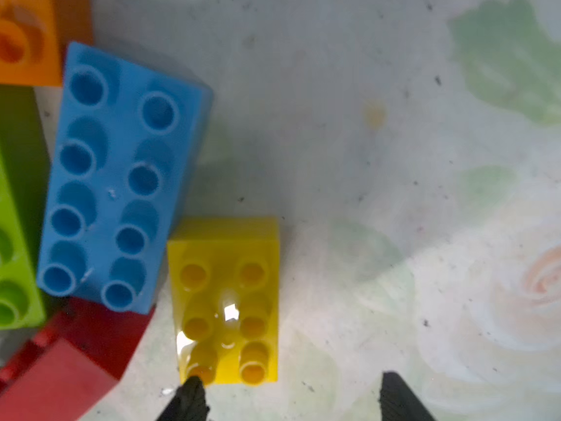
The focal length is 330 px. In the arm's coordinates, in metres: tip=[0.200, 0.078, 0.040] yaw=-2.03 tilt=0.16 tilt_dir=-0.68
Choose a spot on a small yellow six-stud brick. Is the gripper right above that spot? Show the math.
Small yellow six-stud brick: pixel (225, 302)
Spot straight below the gripper: (284, 314)
Gap right in the picture: about -0.019 m
Gap up in the picture: about 0.018 m
Picture right, in the arm's axes = (cos(yaw), sin(yaw)) = (cos(-2.03), sin(-2.03)) = (-0.443, -0.896)
Picture up, in the arm's axes = (-sin(yaw), cos(yaw)) = (0.896, -0.443)
Move = gap right * picture right + gap up * picture up = -0.019 * (-0.443, -0.896) + 0.018 * (0.896, -0.443) = (0.025, 0.009) m
Target = tip + move = (0.200, 0.078) + (0.025, 0.009) = (0.225, 0.087) m
Distance to move = sqrt(0.025^2 + 0.009^2) = 0.027 m
Lined up (within 0.02 m)? 0.027 >= 0.02, so no
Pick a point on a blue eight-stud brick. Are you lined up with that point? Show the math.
Blue eight-stud brick: pixel (119, 180)
Spot straight below the gripper: (284, 314)
Gap right in the picture: about -0.045 m
Gap up in the picture: about 0.055 m
Picture right, in the arm's axes = (cos(yaw), sin(yaw)) = (cos(-2.03), sin(-2.03)) = (-0.443, -0.896)
Picture up, in the arm's axes = (-sin(yaw), cos(yaw)) = (0.896, -0.443)
Move = gap right * picture right + gap up * picture up = -0.045 * (-0.443, -0.896) + 0.055 * (0.896, -0.443) = (0.069, 0.016) m
Target = tip + move = (0.200, 0.078) + (0.069, 0.016) = (0.269, 0.094) m
Distance to move = sqrt(0.069^2 + 0.016^2) = 0.071 m
Lined up (within 0.02 m)? 0.071 >= 0.02, so no
